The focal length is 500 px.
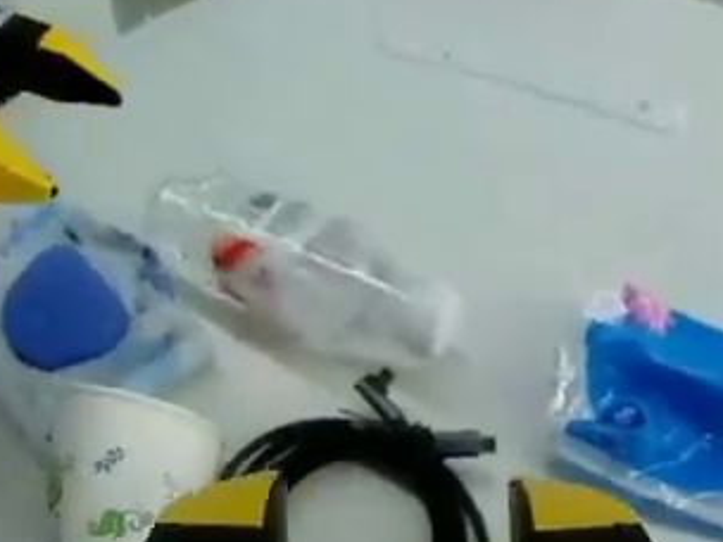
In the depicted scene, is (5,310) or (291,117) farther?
(291,117)

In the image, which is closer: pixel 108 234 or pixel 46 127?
pixel 108 234

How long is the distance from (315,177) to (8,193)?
8.88 inches

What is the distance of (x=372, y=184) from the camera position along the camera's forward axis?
1.085ft

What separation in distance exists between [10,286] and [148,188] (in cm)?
12.8

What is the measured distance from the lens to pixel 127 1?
3.572 m

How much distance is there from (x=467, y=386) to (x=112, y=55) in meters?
0.647

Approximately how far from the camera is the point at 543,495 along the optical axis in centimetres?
9.2

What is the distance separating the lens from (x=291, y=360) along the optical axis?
0.241m

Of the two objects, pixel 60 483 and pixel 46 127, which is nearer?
pixel 60 483

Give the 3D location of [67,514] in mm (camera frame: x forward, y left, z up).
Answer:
(135, 100, -82)

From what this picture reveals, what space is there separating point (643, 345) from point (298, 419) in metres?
0.152

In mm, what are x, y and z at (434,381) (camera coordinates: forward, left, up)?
(226, -33, -51)

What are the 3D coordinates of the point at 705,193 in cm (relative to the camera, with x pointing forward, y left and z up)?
(29.9, -24.5, 5.5)

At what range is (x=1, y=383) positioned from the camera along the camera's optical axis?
0.223 m

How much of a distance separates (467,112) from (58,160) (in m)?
0.374

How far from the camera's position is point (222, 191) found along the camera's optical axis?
25.2 cm

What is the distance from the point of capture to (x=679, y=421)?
17.4cm

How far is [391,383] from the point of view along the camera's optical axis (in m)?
0.211

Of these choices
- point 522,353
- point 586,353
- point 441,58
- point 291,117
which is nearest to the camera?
point 586,353

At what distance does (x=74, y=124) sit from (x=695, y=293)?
1.843ft

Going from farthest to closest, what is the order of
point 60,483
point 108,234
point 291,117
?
point 291,117 > point 108,234 > point 60,483

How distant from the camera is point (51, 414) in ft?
0.690
